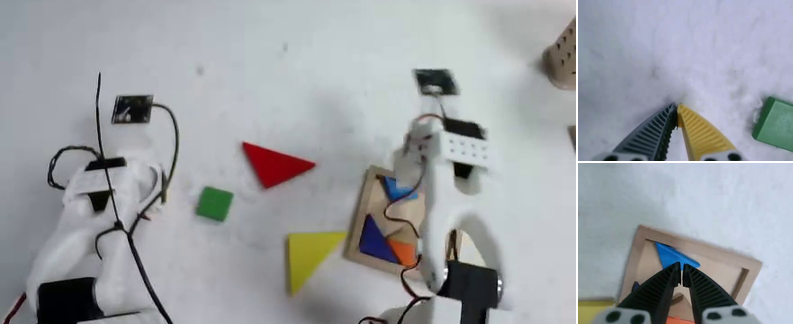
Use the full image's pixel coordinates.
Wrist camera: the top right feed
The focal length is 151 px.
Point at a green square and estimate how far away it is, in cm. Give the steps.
Pixel: (774, 124)
Edge pixels: (771, 144), (785, 101)
Span in the image = √((785 - 771)² + (144 - 101)²) = 45 px
Real span ≈ 3.5 cm
Depth = focal length · real span / span in the image = 151 · 3.5 / 45 = 11.7 cm
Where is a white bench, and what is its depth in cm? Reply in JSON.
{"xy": [679, 40], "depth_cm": 11.3}
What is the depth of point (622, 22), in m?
0.11
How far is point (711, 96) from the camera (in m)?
0.12
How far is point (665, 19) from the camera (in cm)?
11.0
